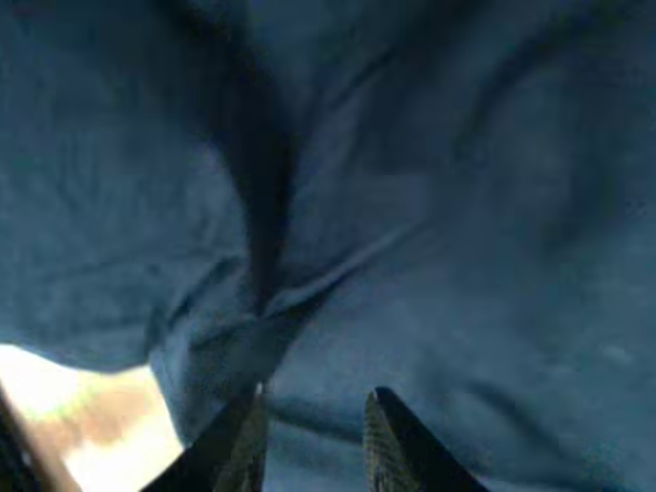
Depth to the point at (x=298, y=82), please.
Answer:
roughly 17.5 centimeters
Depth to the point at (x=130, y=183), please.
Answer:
roughly 16.8 centimeters
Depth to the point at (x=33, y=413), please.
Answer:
roughly 30.2 centimeters
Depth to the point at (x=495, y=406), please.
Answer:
roughly 15.3 centimeters
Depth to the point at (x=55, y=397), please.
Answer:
roughly 28.6 centimeters
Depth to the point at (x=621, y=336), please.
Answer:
roughly 13.4 centimeters
